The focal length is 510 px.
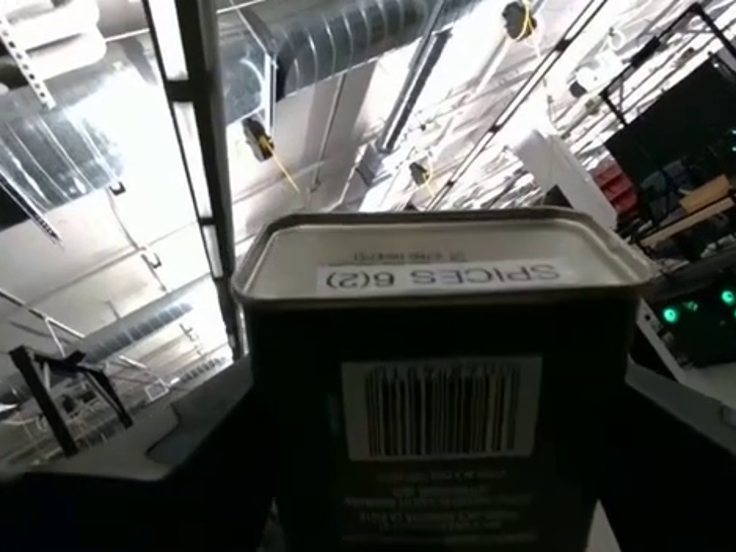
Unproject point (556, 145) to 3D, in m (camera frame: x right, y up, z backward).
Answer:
(1.536, 1.066, -4.072)

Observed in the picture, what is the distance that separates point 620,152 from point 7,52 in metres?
3.746

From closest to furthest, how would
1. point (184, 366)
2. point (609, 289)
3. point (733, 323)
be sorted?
point (609, 289), point (733, 323), point (184, 366)

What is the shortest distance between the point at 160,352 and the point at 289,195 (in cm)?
201.6

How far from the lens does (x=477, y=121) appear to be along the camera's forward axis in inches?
191.63

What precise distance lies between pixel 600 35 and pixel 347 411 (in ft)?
16.740

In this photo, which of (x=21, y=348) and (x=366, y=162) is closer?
(x=21, y=348)

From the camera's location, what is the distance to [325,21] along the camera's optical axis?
7.782 ft

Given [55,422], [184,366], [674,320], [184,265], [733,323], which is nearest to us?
[55,422]

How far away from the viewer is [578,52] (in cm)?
440.5

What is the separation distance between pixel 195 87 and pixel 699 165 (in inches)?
128.32

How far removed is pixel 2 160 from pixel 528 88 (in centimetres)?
421.4

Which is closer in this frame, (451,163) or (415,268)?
(415,268)

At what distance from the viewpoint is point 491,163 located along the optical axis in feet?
16.773

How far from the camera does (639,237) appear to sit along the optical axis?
368.7 centimetres

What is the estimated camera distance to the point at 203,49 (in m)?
1.635

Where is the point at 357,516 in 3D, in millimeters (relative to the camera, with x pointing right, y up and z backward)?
(-2, -42, -88)

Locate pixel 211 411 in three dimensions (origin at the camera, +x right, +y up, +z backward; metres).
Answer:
(-0.022, -0.019, -0.072)

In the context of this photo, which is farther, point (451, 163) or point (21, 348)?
point (451, 163)

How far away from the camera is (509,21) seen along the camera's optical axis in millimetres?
3867

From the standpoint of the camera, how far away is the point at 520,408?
79mm

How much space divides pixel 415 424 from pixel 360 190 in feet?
15.913

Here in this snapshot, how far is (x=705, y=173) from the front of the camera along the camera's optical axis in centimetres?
332.6
